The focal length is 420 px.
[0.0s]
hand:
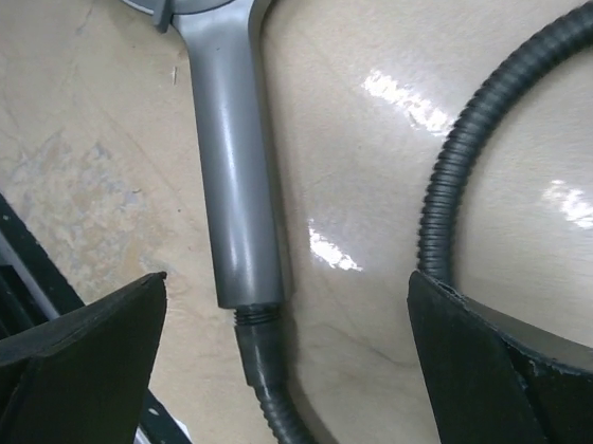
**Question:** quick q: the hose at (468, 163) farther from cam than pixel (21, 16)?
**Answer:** no

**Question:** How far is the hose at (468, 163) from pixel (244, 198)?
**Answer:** The distance of the hose at (468, 163) from pixel (244, 198) is about 87 millimetres.

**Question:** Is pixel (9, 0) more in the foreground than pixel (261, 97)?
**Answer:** no

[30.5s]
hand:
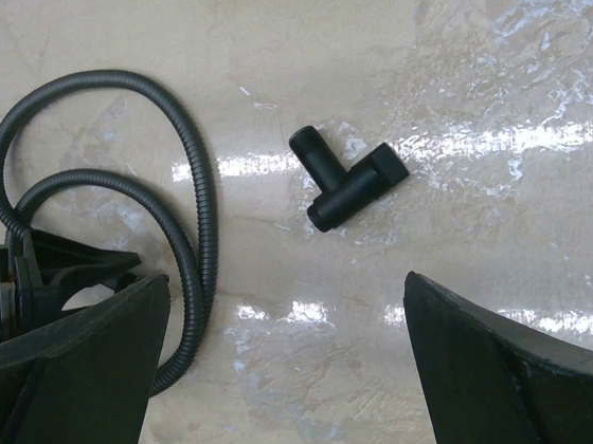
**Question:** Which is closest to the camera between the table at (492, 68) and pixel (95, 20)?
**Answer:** From the camera's viewpoint, the closer of the table at (492, 68) and pixel (95, 20) is the table at (492, 68).

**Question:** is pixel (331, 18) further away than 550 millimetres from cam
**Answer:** no

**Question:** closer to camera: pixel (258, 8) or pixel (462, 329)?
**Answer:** Between pixel (258, 8) and pixel (462, 329), the one more in the foreground is pixel (462, 329).

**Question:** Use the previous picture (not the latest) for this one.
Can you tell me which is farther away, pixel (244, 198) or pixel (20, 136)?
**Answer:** Of pixel (244, 198) and pixel (20, 136), the one sitting further away is pixel (20, 136).

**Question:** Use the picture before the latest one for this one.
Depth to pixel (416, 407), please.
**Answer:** The range from the camera to pixel (416, 407) is 160 millimetres.

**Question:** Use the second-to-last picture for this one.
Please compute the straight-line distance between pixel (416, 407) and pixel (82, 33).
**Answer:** Pixel (416, 407) and pixel (82, 33) sit about 280 millimetres from each other.

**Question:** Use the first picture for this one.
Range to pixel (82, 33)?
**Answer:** Relative to the camera, pixel (82, 33) sits at a depth of 258 millimetres.

